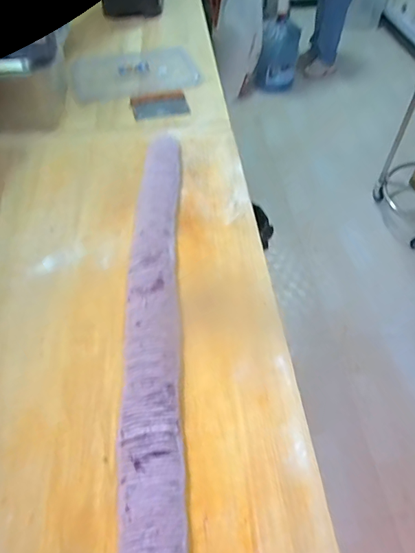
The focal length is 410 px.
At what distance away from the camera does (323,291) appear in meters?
1.68

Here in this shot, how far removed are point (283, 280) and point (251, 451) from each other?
48.52 inches

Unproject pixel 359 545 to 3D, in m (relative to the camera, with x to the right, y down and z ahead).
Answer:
(0.394, 0.700, 1.075)

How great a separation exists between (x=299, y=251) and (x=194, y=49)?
904 millimetres

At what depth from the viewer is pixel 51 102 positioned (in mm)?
995

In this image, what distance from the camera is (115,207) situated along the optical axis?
0.81 metres

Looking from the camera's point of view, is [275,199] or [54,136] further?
[275,199]

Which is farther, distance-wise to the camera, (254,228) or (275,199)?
(275,199)

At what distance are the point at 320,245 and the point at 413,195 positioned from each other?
48.7cm

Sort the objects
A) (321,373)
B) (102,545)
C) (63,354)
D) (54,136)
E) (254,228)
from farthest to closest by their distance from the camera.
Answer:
(321,373)
(54,136)
(254,228)
(63,354)
(102,545)

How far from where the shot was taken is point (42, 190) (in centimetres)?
83.3

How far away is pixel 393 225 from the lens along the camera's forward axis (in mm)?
1946

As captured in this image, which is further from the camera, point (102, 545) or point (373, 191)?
point (373, 191)

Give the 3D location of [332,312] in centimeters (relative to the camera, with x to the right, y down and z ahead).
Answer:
(48.9, 14.1, 162.0)

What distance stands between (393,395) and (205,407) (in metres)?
1.08

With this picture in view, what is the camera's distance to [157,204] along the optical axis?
79.1 cm

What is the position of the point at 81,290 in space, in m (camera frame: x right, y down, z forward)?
(-0.207, 0.023, 0.679)

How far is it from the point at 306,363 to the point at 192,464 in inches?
40.10

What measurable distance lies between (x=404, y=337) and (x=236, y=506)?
4.220ft

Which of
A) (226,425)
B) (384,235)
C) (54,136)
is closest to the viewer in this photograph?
(226,425)

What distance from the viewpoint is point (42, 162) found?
891 millimetres

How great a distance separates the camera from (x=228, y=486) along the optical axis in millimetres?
498

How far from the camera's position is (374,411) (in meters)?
1.36
